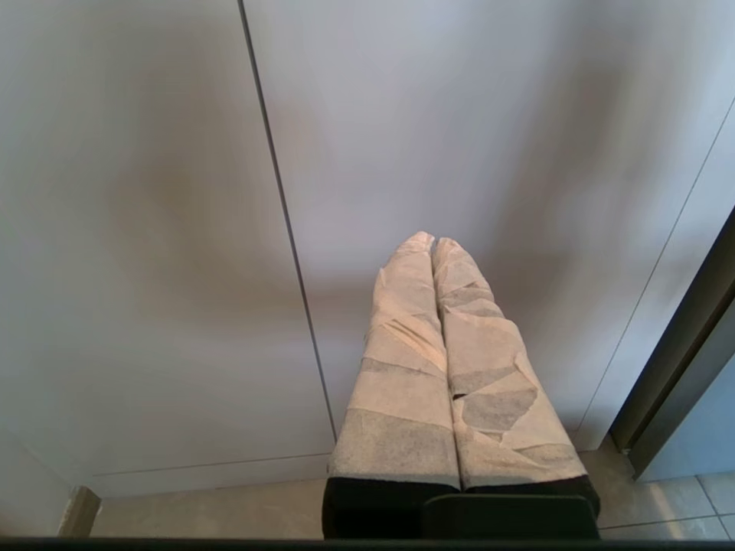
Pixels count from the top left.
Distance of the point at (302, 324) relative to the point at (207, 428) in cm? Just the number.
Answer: 31.7
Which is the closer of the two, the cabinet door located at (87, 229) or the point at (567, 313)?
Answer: cabinet door located at (87, 229)
